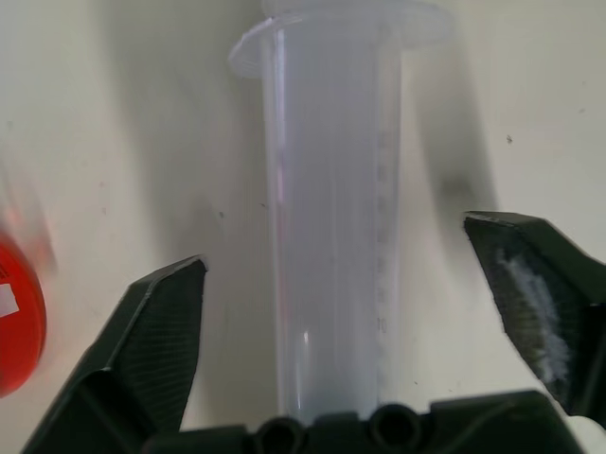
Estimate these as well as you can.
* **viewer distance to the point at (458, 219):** 11.1 centimeters
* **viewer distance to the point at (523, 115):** 10.5 centimeters
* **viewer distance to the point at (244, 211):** 12.3 centimeters
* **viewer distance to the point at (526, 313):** 7.5 centimeters
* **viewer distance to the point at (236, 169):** 12.3 centimeters
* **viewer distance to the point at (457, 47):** 10.6 centimeters
